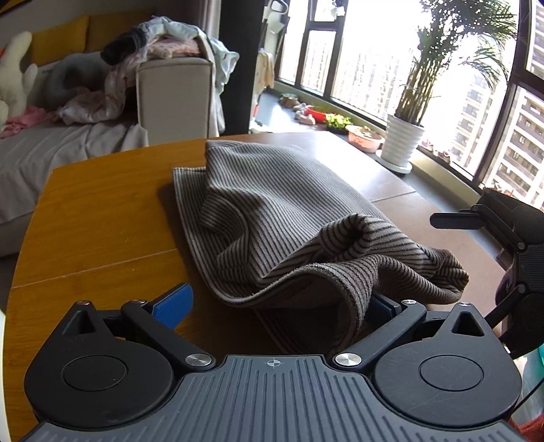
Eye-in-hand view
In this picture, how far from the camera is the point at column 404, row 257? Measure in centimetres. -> 14.6 centimetres
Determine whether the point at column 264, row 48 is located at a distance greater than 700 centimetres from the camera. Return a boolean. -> false
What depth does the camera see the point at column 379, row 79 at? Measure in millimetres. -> 2100 millimetres
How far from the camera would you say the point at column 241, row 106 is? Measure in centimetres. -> 131.8 centimetres
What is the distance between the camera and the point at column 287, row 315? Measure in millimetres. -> 176 millimetres
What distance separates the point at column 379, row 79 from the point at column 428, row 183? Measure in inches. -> 47.9 inches
